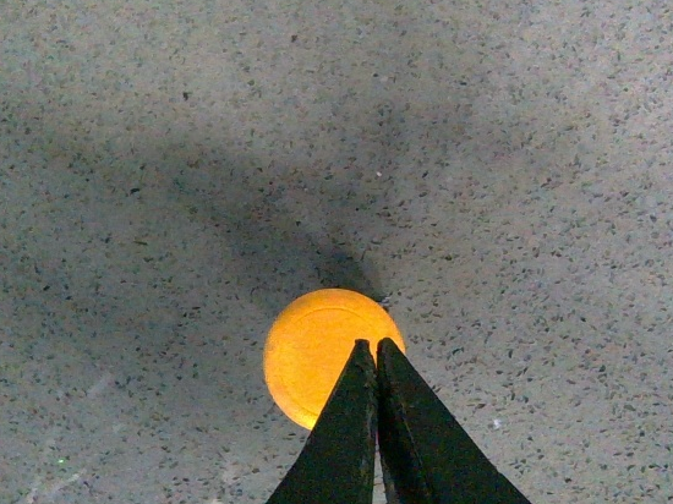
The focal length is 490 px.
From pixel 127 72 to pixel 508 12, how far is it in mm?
171

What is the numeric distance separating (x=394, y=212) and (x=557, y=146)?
7.2 cm

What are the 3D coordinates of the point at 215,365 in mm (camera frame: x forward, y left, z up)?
(198, 49, -46)

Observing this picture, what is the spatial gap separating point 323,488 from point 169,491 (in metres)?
0.160

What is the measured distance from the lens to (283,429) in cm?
19.3

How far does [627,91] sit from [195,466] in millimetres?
233

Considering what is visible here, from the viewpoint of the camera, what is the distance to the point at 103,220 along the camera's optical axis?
0.210 meters

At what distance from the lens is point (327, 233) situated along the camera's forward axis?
0.201 m

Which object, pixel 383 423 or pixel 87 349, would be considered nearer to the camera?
pixel 383 423

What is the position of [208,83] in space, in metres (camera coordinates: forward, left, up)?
(0.215, 0.057, 0.075)

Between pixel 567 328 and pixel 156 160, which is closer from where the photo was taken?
pixel 567 328

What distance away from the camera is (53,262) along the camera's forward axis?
209 millimetres

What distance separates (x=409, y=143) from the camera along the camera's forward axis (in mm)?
203

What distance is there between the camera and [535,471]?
0.183 m

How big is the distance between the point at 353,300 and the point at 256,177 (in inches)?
3.93

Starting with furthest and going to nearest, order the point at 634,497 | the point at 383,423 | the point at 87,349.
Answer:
the point at 87,349 > the point at 634,497 > the point at 383,423

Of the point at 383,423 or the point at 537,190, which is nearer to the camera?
the point at 383,423

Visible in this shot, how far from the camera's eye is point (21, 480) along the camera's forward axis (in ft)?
0.651

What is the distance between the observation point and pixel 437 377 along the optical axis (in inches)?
7.50

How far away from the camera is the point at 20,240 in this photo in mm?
211

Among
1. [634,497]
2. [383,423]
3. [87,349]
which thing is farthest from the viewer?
[87,349]

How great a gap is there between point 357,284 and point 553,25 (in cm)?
13.9

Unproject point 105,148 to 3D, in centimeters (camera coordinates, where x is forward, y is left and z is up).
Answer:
(21.4, 10.2, 4.6)
